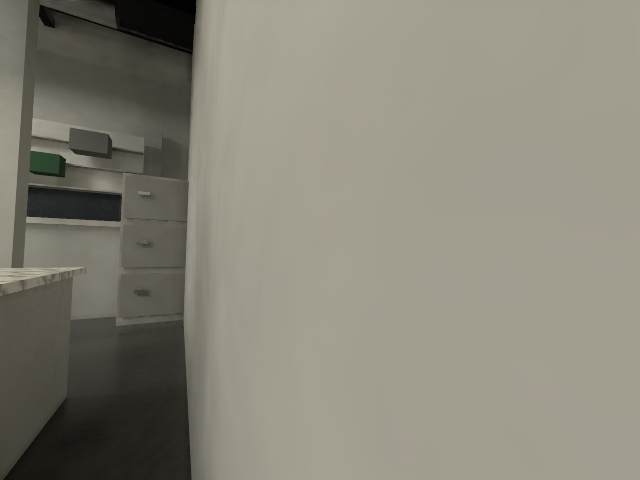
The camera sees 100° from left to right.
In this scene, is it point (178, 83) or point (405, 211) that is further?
point (178, 83)

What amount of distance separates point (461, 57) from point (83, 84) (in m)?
5.159

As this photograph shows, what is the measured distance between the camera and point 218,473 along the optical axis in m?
0.462

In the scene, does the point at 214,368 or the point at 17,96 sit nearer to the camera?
the point at 214,368

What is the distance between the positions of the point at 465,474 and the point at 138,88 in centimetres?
515.1

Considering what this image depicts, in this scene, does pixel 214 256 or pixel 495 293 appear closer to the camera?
pixel 495 293

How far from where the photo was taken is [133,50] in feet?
12.650

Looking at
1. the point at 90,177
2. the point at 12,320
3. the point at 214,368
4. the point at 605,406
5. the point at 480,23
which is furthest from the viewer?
the point at 90,177

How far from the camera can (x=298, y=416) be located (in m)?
0.175

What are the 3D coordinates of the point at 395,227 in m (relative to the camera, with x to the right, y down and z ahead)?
(0.029, -0.005, 0.102)

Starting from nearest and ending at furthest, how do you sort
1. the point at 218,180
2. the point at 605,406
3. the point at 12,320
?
the point at 605,406, the point at 218,180, the point at 12,320

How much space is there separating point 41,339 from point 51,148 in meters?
3.080

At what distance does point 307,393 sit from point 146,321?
12.576 ft

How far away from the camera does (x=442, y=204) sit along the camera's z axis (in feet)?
0.275

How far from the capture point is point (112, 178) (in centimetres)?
345.8

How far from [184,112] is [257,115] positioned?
470.5 centimetres

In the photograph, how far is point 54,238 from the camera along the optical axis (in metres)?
3.282

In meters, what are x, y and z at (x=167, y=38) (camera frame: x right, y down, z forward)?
(-2.211, -2.922, 3.893)

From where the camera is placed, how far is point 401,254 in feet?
0.323

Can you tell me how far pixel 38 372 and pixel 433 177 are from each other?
1.938 meters

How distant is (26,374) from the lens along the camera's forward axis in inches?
46.39

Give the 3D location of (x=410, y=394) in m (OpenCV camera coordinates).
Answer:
(0.031, 0.053, 0.093)

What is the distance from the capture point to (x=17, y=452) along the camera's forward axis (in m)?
1.133
